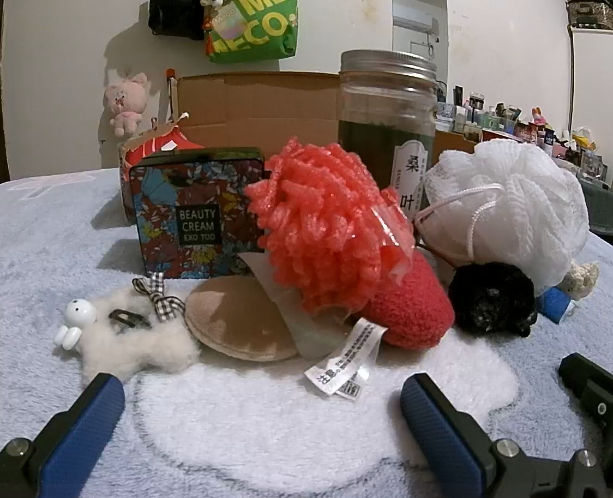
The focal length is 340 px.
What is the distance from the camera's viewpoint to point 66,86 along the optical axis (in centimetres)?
102.3

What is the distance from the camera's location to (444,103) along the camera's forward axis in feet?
4.438

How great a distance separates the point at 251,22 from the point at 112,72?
0.606 meters

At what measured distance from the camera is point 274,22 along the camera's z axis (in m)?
0.956

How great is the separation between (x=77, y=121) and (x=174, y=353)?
146.7cm

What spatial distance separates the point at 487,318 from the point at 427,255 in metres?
0.051

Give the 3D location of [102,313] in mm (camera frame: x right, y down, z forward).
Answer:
(-85, 26, 119)

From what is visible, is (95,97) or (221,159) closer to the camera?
(221,159)

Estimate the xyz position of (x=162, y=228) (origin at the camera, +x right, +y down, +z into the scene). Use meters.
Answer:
(-0.074, -0.012, 0.163)

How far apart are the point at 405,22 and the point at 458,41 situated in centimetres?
29.1

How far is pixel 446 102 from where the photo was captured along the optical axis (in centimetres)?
137.7

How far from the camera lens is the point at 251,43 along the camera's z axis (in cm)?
99.0

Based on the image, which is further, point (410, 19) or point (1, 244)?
point (410, 19)

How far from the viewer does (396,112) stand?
0.160 m

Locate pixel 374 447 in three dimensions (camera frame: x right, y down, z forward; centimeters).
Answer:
(2.3, 6.0, 8.9)

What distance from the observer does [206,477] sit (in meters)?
0.074

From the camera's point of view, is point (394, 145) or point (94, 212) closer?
point (394, 145)

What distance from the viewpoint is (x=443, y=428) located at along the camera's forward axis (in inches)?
3.03

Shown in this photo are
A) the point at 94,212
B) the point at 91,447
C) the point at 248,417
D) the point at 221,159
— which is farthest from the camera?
the point at 94,212

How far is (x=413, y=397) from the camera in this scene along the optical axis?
9.7 centimetres

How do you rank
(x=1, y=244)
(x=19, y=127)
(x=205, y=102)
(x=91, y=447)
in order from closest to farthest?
(x=91, y=447), (x=1, y=244), (x=205, y=102), (x=19, y=127)

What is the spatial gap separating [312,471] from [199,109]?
0.475 m

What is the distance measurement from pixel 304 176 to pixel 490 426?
0.365ft
